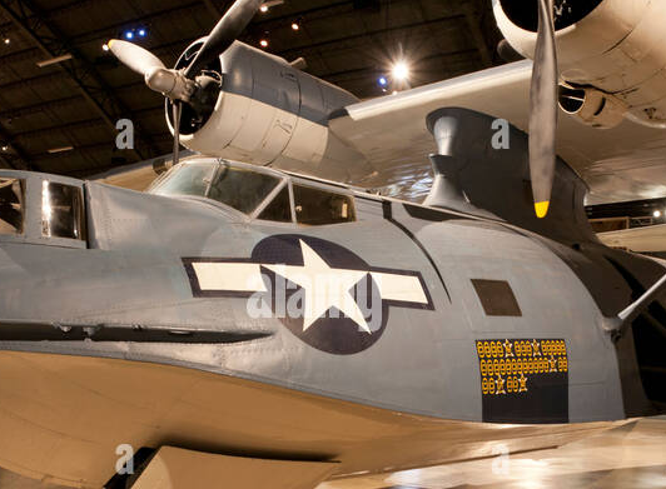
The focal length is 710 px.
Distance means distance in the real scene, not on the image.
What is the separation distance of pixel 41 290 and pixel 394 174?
7.11 metres

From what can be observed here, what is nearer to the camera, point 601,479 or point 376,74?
point 601,479

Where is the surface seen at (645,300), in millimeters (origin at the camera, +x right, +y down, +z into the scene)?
(2268, 441, 5239)

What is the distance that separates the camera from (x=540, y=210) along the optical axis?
4517mm

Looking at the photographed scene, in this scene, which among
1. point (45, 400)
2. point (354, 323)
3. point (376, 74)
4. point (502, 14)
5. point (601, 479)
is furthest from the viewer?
point (376, 74)

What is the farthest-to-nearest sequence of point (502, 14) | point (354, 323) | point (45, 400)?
1. point (502, 14)
2. point (354, 323)
3. point (45, 400)

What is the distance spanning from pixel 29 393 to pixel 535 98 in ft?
11.1

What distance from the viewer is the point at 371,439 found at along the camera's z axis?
363cm

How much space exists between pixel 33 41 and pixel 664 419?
20955mm

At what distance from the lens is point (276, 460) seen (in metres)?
3.55

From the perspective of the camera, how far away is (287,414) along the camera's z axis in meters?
3.29

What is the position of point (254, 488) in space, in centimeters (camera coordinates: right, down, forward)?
(-40, 126, 351)

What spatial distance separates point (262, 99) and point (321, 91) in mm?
943

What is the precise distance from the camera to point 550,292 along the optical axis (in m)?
4.91

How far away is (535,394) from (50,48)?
69.6ft

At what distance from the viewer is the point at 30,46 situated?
23685 mm

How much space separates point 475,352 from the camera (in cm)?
402

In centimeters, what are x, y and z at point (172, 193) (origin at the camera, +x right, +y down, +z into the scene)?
(-86, -25, 388)

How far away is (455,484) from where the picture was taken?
7830 mm

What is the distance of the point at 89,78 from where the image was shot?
23.6 m

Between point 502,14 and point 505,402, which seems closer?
point 505,402

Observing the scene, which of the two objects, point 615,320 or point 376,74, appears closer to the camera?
point 615,320

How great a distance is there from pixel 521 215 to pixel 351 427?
11.1ft
